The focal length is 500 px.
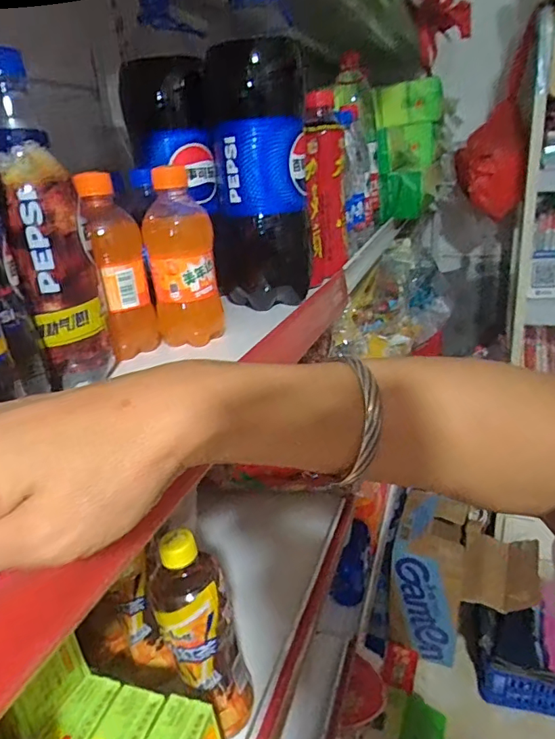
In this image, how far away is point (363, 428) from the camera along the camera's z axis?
0.204 m

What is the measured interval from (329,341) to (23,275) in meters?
0.561

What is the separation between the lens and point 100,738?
387 millimetres

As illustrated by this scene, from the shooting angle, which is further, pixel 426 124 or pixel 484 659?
pixel 484 659

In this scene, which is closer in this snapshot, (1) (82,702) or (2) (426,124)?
(1) (82,702)

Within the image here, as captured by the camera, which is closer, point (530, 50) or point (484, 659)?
point (530, 50)

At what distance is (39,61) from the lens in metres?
0.595

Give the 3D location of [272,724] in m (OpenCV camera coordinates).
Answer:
(-0.005, 0.331, 0.463)

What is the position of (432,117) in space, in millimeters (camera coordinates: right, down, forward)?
(352, -574, 1126)

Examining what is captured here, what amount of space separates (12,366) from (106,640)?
38.9 centimetres

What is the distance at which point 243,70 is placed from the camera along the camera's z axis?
489mm

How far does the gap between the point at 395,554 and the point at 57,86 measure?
1.329m

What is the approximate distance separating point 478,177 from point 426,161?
199 millimetres

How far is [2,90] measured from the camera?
0.330 metres

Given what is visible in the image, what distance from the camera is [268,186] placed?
0.517 meters

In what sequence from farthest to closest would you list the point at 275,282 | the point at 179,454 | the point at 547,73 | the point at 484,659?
the point at 484,659 > the point at 547,73 > the point at 275,282 > the point at 179,454

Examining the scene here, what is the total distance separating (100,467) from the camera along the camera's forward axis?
0.163m

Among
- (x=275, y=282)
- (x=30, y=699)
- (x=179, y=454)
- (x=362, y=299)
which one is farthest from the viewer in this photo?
(x=362, y=299)

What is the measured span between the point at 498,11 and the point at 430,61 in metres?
0.408

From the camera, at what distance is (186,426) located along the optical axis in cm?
17.4

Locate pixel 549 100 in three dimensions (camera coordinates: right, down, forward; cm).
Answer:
(59.8, -59.1, 108.6)

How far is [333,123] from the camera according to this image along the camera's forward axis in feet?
2.021

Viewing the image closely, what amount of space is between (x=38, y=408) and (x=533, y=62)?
136.1 centimetres
